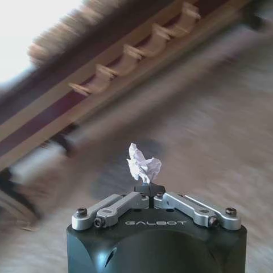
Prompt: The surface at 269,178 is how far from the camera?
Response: Depth: 58.8 centimeters.

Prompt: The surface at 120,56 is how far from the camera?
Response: Depth: 66.2 centimeters.

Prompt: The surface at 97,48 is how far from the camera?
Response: Depth: 63.8 centimeters.

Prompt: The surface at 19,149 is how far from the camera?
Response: Depth: 77.7 centimeters.

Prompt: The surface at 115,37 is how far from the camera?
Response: Depth: 62.9 centimeters.

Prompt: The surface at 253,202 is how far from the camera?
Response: Depth: 55.3 centimeters.

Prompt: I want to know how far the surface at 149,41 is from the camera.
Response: The camera is 65.9 centimeters from the surface at 149,41.

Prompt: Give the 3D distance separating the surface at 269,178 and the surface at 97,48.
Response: My estimate is 59.5 centimeters.

